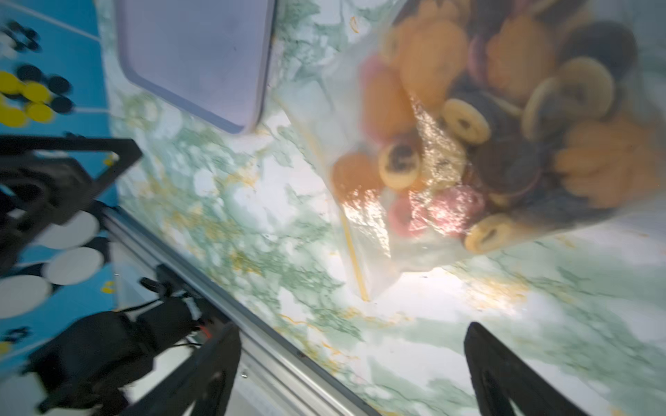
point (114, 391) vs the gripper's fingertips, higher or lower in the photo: lower
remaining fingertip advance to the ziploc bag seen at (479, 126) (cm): 7.1
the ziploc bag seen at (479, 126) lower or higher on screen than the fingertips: higher
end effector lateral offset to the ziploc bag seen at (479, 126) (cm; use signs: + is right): +7.3
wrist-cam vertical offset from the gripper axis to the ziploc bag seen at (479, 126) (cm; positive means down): -6.6
